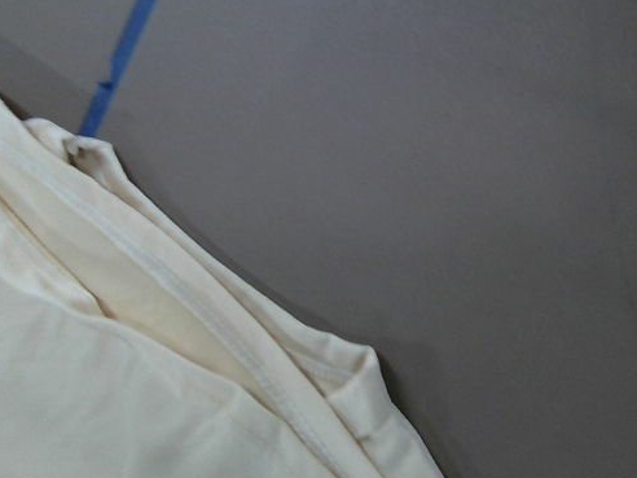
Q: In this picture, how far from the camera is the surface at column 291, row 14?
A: About 23.3 centimetres from the camera.
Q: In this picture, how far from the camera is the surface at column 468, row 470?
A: About 20.2 centimetres from the camera.
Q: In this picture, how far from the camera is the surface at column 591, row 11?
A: About 18.5 centimetres from the camera.
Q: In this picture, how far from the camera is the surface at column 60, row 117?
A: About 28.7 centimetres from the camera.
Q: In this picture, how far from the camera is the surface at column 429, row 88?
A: About 20.8 centimetres from the camera.
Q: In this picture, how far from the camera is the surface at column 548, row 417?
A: About 19.0 centimetres from the camera.
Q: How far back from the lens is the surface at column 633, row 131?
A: The surface at column 633, row 131 sits about 17.9 centimetres away.
